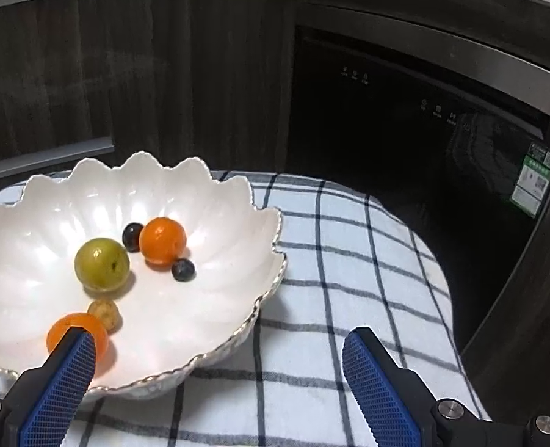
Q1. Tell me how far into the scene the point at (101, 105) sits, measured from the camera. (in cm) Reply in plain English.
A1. Roughly 66.5 cm from the viewpoint.

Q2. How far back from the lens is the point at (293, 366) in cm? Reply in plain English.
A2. About 27.3 cm from the camera.

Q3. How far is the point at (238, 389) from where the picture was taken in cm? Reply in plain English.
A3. It's roughly 25.4 cm from the lens.

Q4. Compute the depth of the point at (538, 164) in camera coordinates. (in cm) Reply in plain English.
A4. Close to 37.8 cm.

